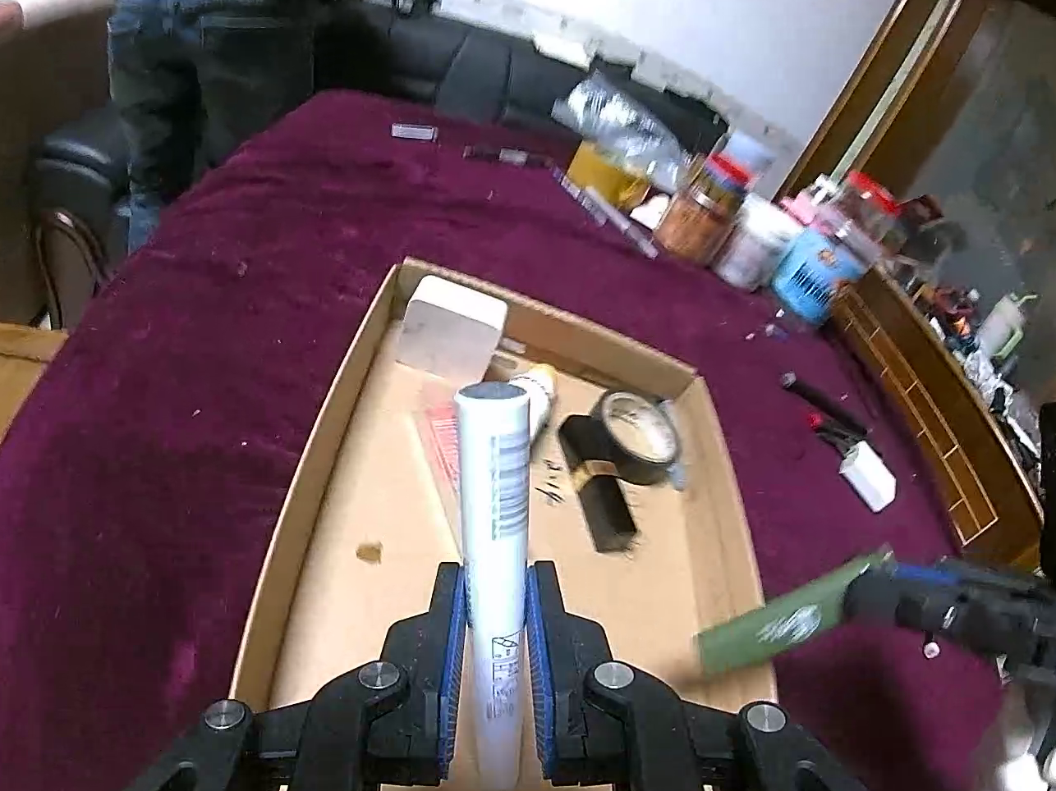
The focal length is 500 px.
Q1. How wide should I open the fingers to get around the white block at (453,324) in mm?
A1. 49mm

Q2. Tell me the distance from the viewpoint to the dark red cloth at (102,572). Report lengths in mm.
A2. 142mm

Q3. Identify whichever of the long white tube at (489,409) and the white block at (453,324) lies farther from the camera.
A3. the white block

